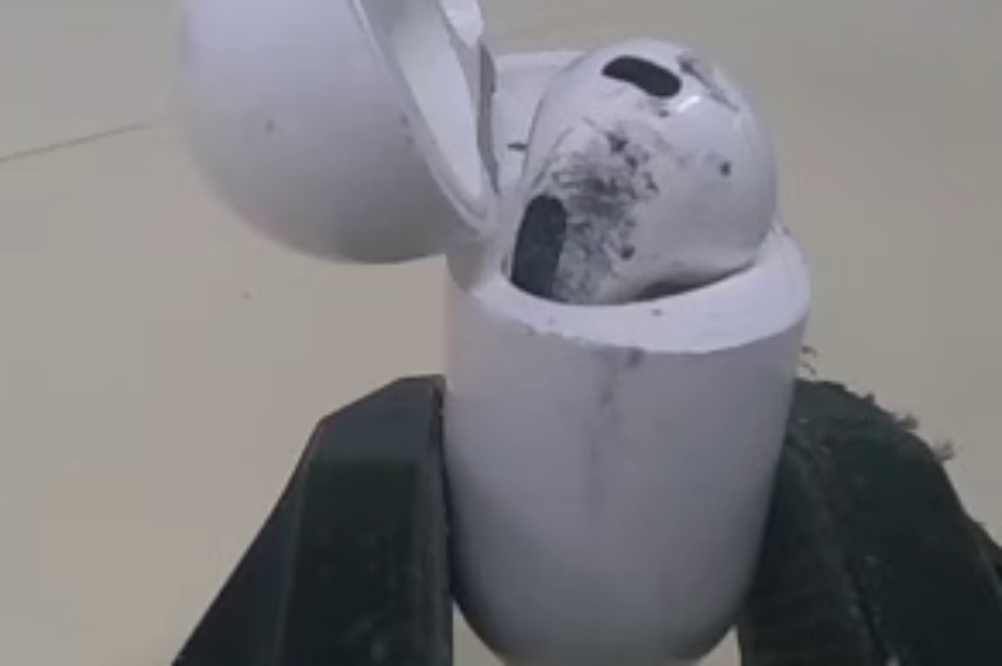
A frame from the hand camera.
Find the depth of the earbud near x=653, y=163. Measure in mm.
69 mm
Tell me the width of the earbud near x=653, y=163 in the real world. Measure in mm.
14 mm
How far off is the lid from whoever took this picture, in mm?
66 mm
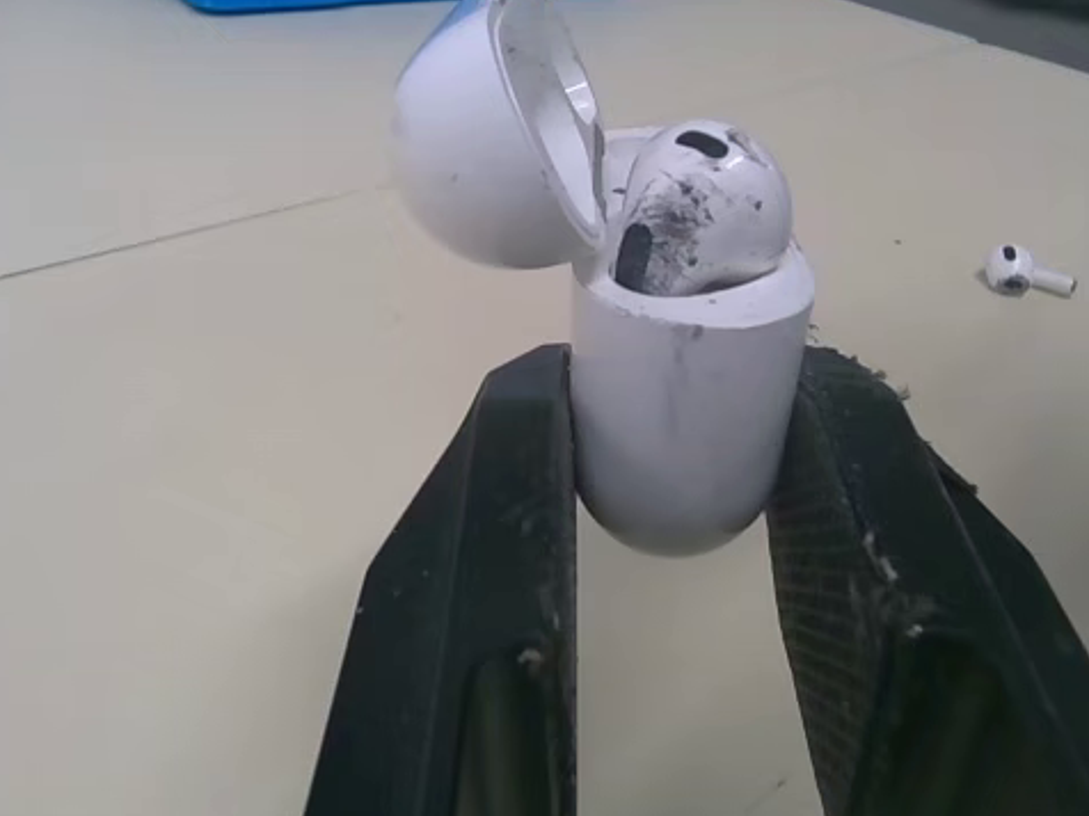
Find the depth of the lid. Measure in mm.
66 mm
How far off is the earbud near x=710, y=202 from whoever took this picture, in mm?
70 mm
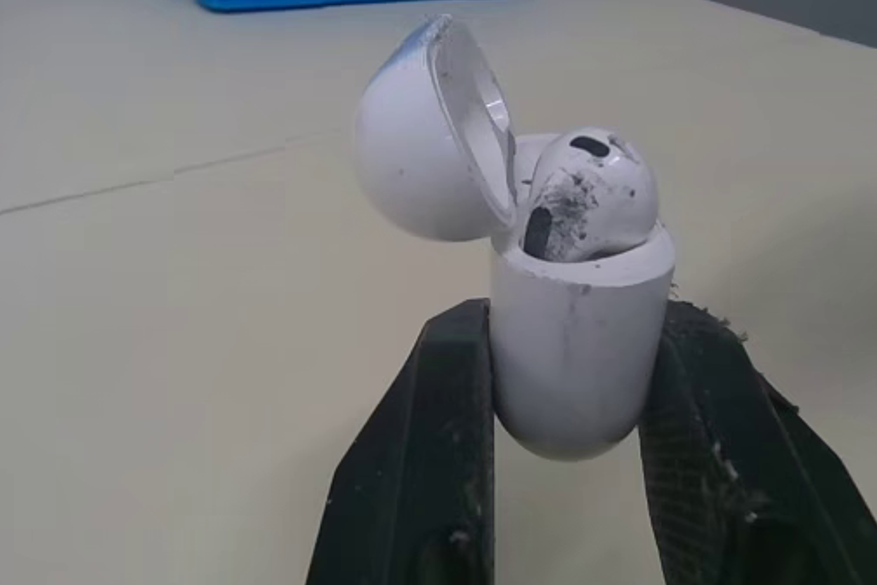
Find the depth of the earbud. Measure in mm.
70 mm
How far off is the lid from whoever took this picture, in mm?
66 mm
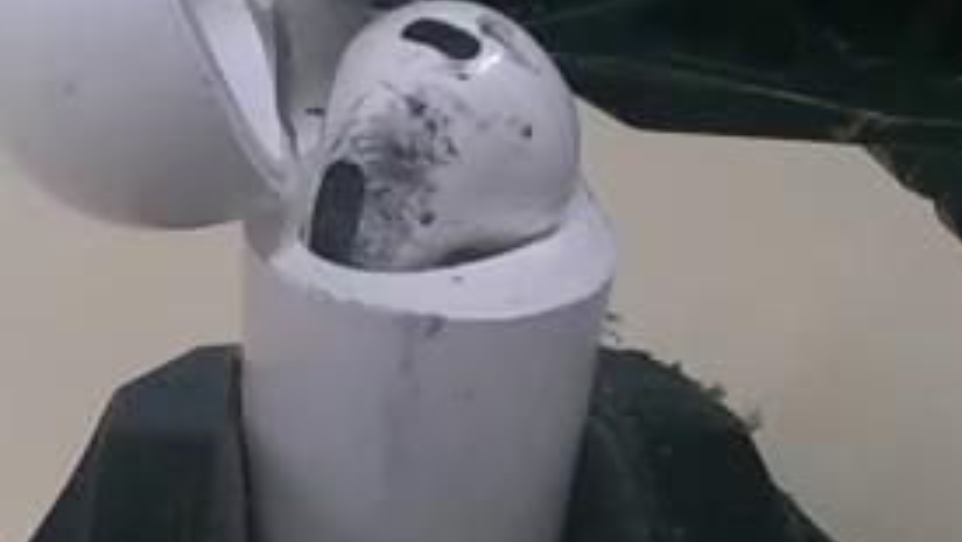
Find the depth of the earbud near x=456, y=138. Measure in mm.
68 mm
